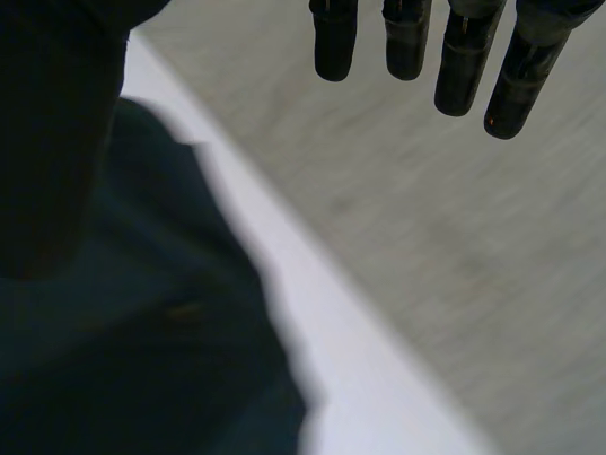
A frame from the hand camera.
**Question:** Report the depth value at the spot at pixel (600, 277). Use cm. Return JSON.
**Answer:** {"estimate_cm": 54.8}

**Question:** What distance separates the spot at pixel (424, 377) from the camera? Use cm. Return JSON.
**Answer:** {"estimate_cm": 64.8}

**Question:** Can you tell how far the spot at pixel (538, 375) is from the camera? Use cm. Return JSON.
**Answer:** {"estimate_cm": 58.9}

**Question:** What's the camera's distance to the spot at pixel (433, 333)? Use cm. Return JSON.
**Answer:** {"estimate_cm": 63.5}

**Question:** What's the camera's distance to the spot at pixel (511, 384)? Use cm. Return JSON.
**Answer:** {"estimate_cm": 60.4}

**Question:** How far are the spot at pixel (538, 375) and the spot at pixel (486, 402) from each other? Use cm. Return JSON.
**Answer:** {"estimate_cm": 8.2}

